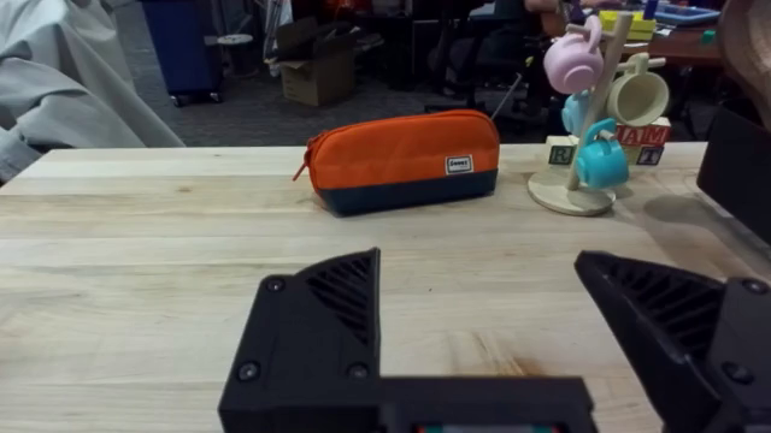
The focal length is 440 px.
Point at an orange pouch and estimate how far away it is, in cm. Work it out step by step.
Pixel: (413, 160)
Opposite edges: (391, 118), (403, 206)
Size in the image = √((403 - 391)² + (206 - 118)²) = 89 px
True size ≈ 10.4 cm
Distance = focal length · true size / size in the image = 440 · 10.4 / 89 = 51.4 cm
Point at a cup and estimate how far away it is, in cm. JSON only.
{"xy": [639, 98], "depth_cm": 47.9}
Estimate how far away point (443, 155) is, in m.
0.519
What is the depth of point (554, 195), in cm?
53.9
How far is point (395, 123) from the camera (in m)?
0.497
